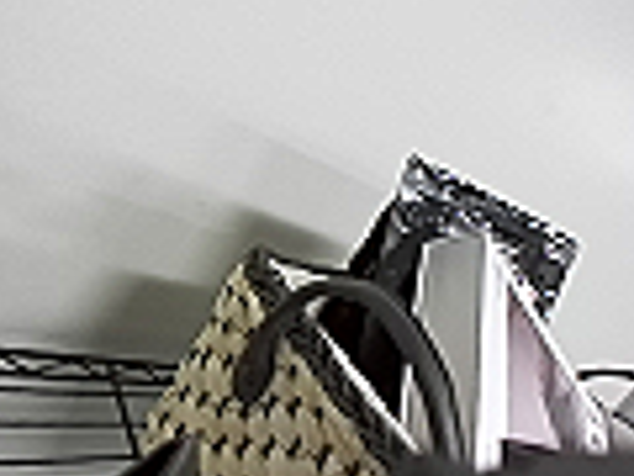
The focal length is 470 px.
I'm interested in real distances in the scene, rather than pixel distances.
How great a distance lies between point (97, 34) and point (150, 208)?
0.454 ft

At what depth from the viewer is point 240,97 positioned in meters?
0.385

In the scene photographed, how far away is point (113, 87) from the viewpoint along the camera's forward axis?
0.333 m

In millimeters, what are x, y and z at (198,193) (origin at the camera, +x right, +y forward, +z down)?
(-104, 405, -39)

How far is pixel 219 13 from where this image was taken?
0.348 meters

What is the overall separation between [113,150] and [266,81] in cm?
13.6

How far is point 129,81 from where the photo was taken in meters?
0.337

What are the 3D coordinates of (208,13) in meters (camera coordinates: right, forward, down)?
(-0.080, 0.344, -0.165)

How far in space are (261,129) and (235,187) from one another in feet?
0.185

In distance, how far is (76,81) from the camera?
32.0 centimetres

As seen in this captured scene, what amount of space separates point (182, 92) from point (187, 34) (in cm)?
4.2

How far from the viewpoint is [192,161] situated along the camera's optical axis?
15.33 inches

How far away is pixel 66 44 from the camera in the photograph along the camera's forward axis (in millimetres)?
307

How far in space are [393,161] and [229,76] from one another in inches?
7.97

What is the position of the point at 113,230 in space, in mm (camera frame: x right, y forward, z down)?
(-170, 380, -7)

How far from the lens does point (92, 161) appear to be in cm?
34.7

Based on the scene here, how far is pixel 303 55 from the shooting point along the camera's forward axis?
1.304 ft
